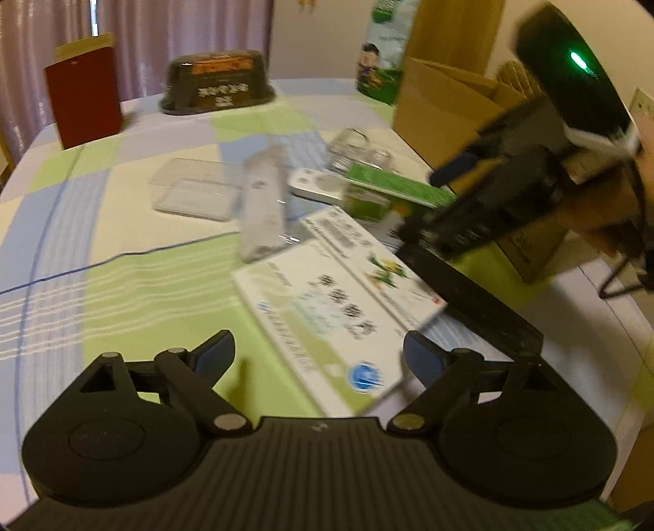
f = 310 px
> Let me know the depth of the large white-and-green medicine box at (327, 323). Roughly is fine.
The distance from the camera to the large white-and-green medicine box at (327, 323) comes out to 18 centimeters.
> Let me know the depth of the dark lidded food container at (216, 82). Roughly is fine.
The distance from the camera to the dark lidded food container at (216, 82) comes out to 41 centimeters.
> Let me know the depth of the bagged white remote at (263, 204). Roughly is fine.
The distance from the camera to the bagged white remote at (263, 204) comes out to 26 centimeters.
